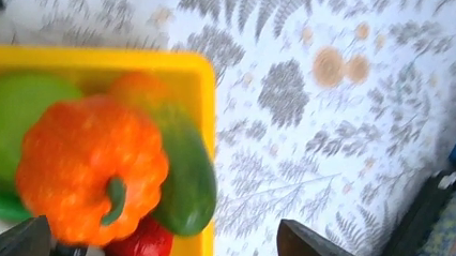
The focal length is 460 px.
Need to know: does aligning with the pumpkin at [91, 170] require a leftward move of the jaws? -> Yes
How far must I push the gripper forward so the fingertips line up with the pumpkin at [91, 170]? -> 2.4 inches
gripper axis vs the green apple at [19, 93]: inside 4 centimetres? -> No
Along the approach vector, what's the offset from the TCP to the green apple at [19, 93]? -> 4.8 inches
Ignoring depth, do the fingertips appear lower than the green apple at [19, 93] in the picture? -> Yes
